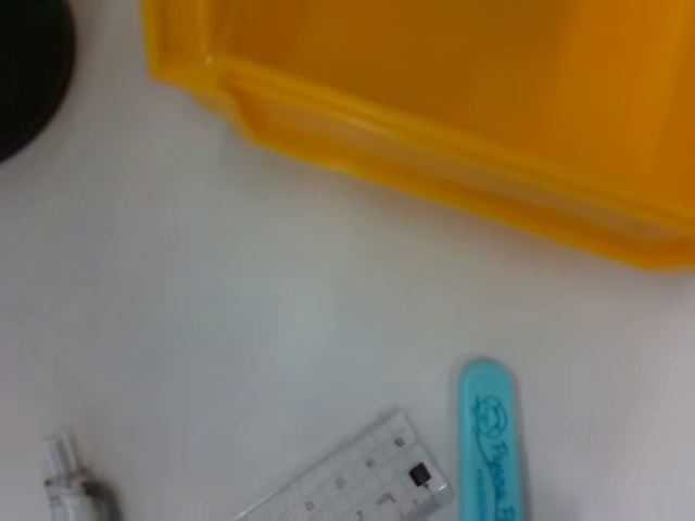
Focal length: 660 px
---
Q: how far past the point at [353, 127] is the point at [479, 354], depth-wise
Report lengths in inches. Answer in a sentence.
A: The front-to-back separation from the point at [353, 127] back to the point at [479, 354] is 2.0in.
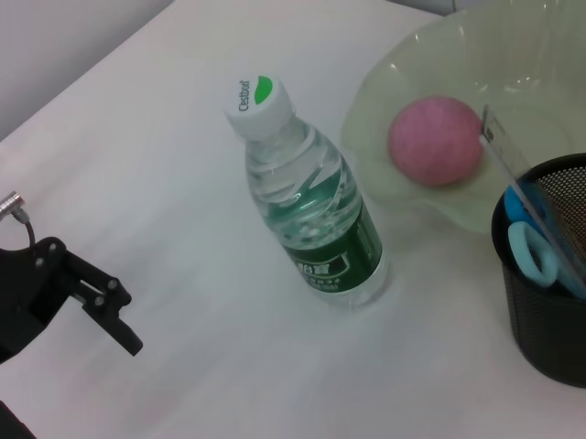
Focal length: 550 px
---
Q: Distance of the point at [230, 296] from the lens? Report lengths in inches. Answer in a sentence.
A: The camera sees the point at [230, 296] at a depth of 17.0in.
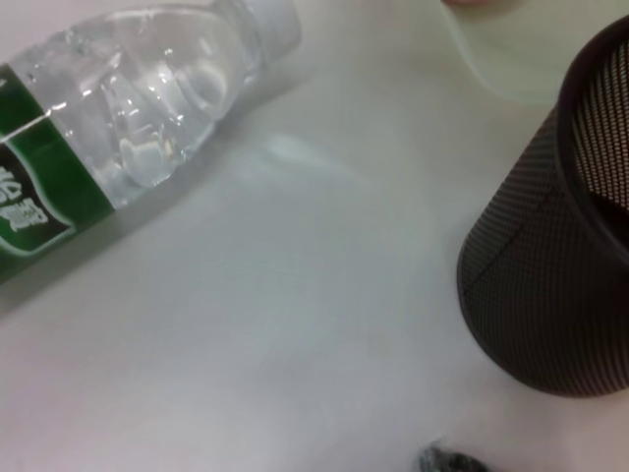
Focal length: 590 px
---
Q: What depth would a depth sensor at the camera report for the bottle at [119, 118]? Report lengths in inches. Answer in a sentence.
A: The camera is separated from the bottle at [119, 118] by 7.7in.
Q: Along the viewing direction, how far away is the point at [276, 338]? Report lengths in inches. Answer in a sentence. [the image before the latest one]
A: The point at [276, 338] sits 15.5in from the camera.
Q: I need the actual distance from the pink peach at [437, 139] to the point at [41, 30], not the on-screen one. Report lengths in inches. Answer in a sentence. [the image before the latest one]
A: The segment joining the pink peach at [437, 139] and the point at [41, 30] has a length of 22.3in.
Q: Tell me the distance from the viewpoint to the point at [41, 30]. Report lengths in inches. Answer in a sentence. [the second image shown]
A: The distance between the lens and the point at [41, 30] is 27.9in.
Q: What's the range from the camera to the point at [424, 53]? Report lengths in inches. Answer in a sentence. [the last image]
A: The point at [424, 53] lies at roughly 10.5in from the camera.
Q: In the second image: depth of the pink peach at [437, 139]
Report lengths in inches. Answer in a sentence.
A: The distance between the camera and the pink peach at [437, 139] comes out to 14.9in.
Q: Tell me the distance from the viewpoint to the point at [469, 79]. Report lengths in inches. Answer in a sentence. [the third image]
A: In camera coordinates, the point at [469, 79] has a depth of 10.3in.
